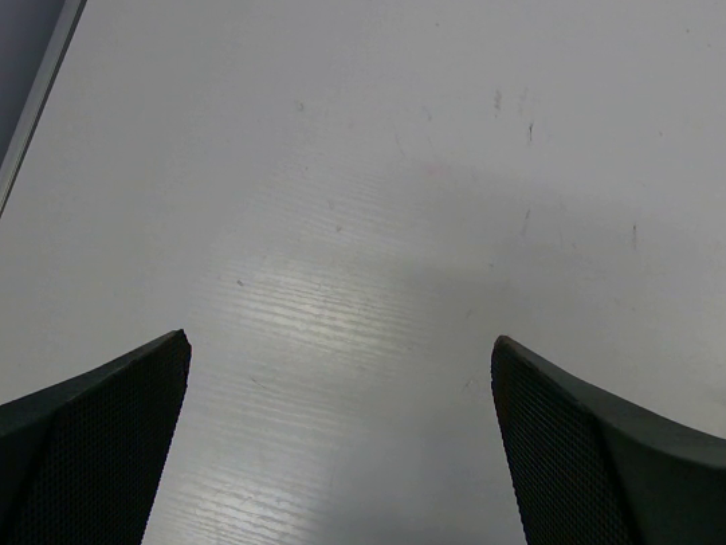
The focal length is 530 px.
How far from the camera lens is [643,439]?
75mm

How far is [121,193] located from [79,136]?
1.92 inches

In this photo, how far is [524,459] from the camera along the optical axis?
0.116 m

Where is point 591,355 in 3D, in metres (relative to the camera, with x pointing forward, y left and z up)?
(0.295, -0.128, -0.046)

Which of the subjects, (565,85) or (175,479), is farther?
(565,85)

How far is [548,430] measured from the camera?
101 millimetres

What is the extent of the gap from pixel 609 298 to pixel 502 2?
0.663ft

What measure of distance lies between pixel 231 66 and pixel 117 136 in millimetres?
84

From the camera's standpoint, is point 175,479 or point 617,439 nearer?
point 617,439

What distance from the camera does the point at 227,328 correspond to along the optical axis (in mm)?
299

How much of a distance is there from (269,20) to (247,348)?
0.211m

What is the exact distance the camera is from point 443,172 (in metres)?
0.318

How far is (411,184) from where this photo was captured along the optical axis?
31.7 centimetres

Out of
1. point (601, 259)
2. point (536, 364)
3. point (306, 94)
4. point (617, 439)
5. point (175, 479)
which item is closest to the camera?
point (617, 439)

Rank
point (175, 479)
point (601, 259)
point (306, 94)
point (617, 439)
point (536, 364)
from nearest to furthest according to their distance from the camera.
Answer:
1. point (617, 439)
2. point (536, 364)
3. point (175, 479)
4. point (601, 259)
5. point (306, 94)

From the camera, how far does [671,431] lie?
8.0 cm

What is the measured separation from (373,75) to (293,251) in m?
0.124

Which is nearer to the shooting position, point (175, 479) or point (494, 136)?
point (175, 479)

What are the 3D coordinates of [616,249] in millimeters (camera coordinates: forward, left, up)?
(307, -148, 14)

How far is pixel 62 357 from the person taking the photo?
29.5cm

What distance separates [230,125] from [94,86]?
9.3 cm

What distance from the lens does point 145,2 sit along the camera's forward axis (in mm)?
344

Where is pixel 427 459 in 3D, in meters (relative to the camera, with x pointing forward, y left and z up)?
(0.283, -0.035, -0.102)
